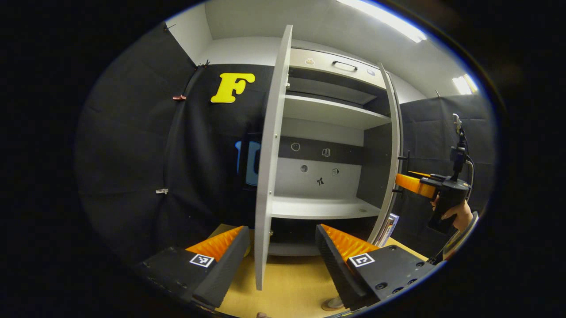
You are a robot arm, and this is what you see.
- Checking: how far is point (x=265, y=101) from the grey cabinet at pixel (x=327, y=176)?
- 26.9in.
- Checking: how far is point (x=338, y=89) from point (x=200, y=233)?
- 56.6in.
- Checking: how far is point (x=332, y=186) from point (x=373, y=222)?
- 13.0in.
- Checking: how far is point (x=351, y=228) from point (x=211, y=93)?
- 53.6in.
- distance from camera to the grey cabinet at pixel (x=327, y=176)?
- 29.4in.
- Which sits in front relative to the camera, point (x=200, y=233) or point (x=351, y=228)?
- Point (x=351, y=228).
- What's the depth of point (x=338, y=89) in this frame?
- 23.1in.
